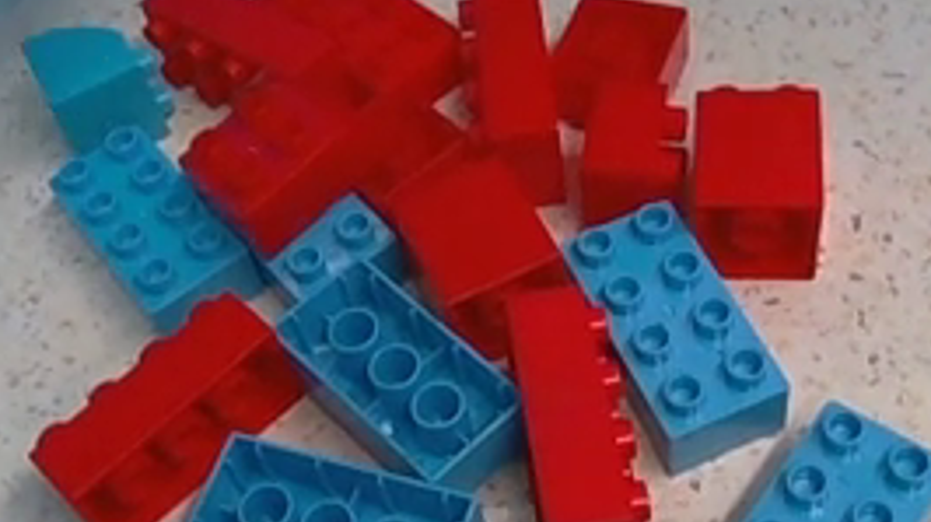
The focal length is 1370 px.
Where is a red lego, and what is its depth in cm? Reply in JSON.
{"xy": [131, 457], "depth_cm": 32.4}
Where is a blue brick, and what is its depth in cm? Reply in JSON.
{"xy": [705, 373], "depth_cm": 32.2}
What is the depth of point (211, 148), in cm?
35.3
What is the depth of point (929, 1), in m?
0.401
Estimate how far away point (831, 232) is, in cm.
36.2
